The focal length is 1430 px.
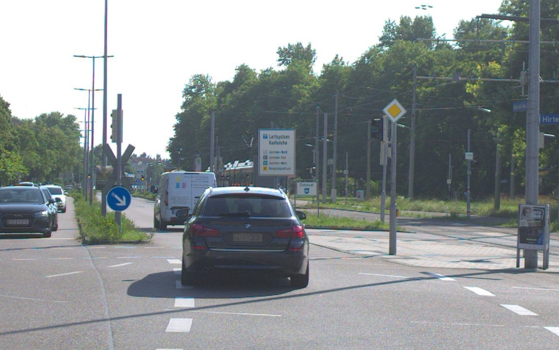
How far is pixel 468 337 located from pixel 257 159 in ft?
192

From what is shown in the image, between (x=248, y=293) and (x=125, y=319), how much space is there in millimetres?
4076

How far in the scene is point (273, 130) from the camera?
242 feet

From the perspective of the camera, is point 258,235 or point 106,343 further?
point 258,235

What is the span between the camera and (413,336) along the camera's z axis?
15195mm

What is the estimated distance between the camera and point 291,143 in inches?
2907

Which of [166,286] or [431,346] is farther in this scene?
[166,286]

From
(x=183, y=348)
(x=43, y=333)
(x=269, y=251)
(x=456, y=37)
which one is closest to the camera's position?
(x=183, y=348)

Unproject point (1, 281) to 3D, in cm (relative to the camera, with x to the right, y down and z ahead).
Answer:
(-425, 162, 2171)

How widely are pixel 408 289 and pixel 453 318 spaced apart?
13.6ft

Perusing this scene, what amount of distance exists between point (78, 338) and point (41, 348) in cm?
99

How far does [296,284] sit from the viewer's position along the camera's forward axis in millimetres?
20537

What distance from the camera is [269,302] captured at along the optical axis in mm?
18764

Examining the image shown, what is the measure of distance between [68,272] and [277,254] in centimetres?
579

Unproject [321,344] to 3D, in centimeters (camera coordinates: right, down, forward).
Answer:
(41, 166, 1401)

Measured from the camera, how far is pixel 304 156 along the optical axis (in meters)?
73.9

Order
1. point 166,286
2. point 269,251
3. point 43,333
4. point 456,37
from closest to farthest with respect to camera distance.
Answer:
point 43,333 → point 269,251 → point 166,286 → point 456,37

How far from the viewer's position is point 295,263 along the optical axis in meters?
19.5

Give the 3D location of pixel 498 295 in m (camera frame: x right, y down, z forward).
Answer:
(3.20, 1.75, 20.92)

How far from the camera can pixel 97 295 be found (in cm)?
1954

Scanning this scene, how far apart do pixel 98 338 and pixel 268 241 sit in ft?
18.5

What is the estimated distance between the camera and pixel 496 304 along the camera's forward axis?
1959 cm
